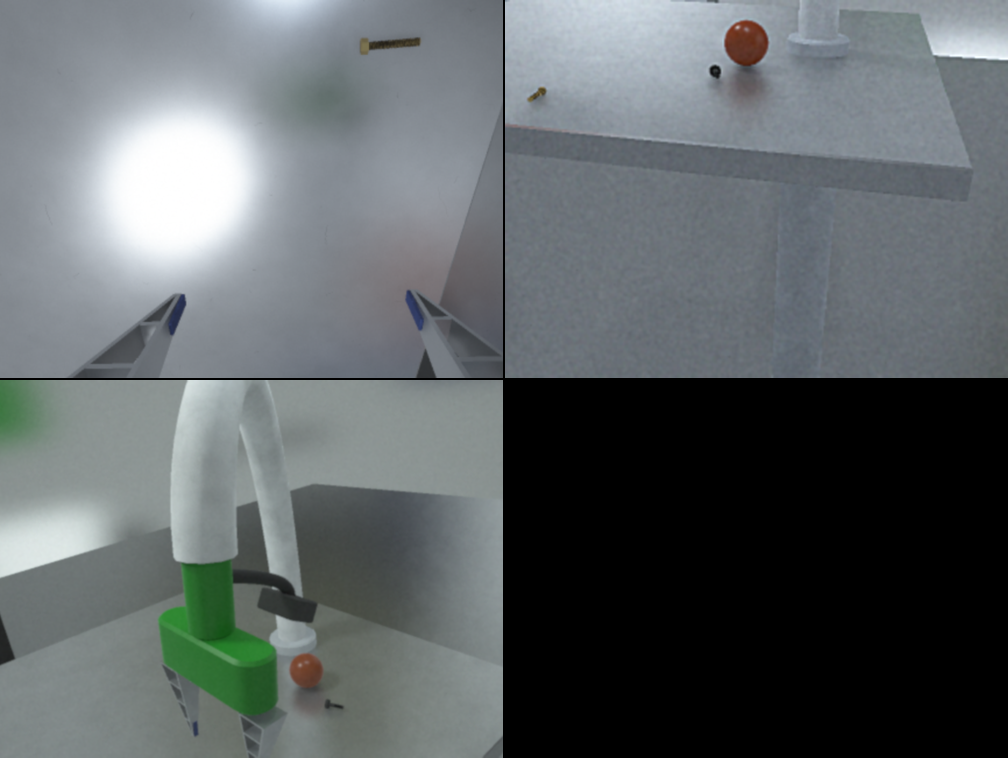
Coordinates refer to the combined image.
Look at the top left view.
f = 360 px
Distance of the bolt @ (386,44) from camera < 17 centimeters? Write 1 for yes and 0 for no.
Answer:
0
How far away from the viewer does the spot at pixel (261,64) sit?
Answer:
23.3 centimeters
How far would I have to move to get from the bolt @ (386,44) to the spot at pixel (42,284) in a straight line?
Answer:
33.1 centimeters
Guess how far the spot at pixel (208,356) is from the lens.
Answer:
34.6 centimeters
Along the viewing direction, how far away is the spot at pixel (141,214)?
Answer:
29.1 centimeters
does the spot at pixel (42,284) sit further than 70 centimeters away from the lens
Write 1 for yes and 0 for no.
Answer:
0
